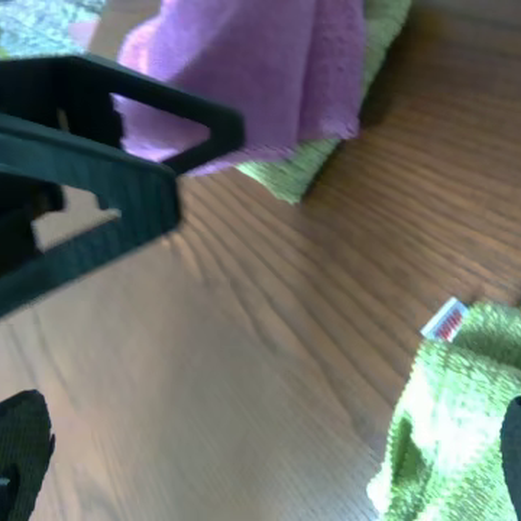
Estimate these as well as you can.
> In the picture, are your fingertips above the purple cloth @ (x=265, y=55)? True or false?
False.
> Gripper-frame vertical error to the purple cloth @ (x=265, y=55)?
6.6 centimetres up.
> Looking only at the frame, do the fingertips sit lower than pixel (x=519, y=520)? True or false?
False.
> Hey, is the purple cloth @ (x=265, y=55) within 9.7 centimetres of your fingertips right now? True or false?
False.
